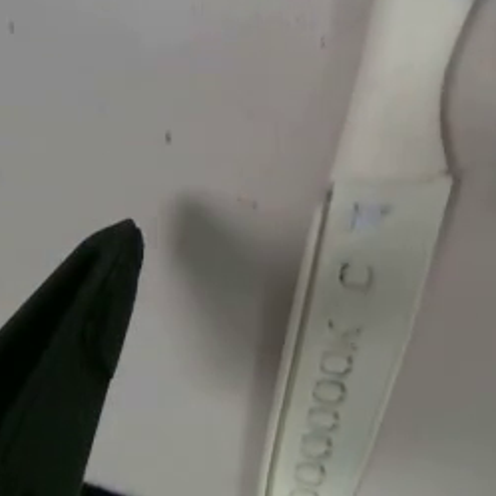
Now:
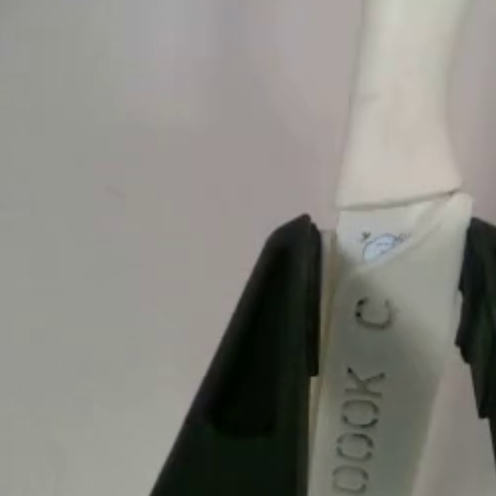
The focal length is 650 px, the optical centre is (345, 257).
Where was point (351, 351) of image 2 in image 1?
moved
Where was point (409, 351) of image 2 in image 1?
moved
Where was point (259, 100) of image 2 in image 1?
out of view
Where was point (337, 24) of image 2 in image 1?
out of view
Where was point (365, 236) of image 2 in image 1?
moved
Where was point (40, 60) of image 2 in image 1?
out of view
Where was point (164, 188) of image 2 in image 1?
out of view
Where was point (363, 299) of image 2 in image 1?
moved
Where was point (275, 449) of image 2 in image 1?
on the gripper
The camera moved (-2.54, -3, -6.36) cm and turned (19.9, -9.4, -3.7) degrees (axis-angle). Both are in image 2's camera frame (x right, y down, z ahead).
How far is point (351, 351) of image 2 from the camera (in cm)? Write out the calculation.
In image 1: it moved, so can't triangulate
Estimated depth ~ 11.5 cm
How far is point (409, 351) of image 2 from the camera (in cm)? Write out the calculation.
In image 1: it moved, so can't triangulate
Estimated depth ~ 11.5 cm
